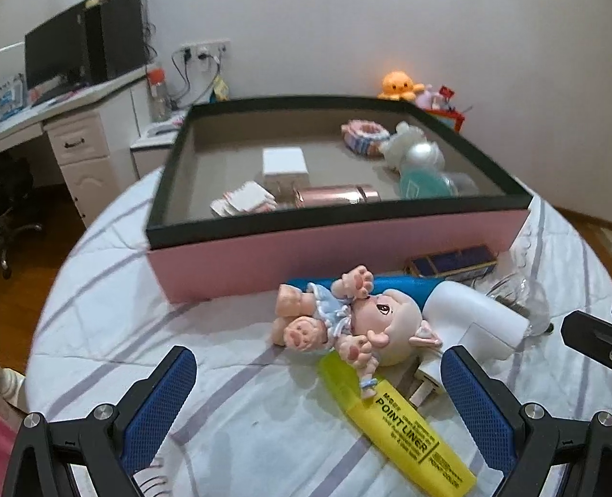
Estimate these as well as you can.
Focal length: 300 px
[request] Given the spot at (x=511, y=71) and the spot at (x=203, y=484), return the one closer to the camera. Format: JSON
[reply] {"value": "spot at (x=203, y=484)"}
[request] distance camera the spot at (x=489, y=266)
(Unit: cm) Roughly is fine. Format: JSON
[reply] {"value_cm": 20}
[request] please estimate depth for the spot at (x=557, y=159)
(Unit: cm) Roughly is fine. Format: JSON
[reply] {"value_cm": 134}
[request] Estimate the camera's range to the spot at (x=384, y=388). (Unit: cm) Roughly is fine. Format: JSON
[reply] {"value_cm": 13}
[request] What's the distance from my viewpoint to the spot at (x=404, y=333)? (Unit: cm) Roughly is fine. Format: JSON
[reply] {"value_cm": 13}
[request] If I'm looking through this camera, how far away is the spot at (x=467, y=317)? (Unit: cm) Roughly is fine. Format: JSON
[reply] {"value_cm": 13}
